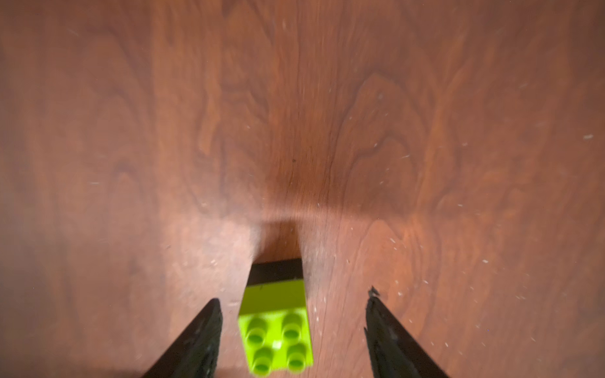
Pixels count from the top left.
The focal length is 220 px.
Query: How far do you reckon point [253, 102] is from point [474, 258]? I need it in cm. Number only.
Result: 15.8
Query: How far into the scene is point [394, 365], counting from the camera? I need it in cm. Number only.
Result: 7.5
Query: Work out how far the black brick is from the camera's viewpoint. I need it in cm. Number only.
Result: 12.4
